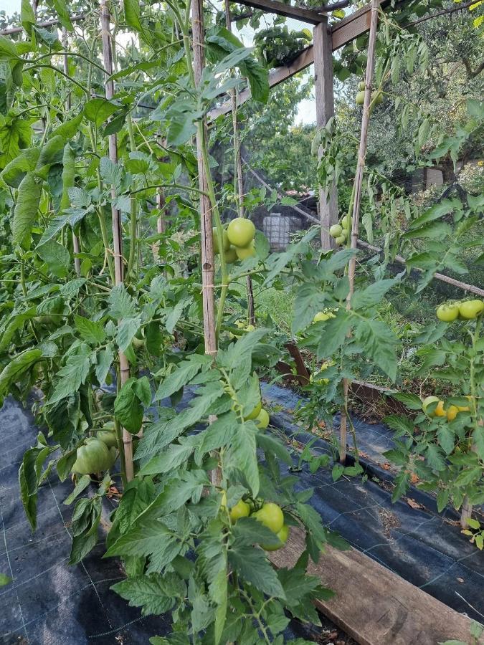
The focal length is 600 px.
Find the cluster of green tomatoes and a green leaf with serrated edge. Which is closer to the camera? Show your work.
Cluster of green tomatoes: pixel (262, 516), depth ≈ 100.3 cm
Green leaf with serrated edge: pixel (26, 209), depth ≈ 123.0 cm
Depths: 100.3 < 123.0
Answer: cluster of green tomatoes
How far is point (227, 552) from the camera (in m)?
0.91
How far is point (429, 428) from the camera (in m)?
1.58
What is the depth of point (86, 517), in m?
1.44
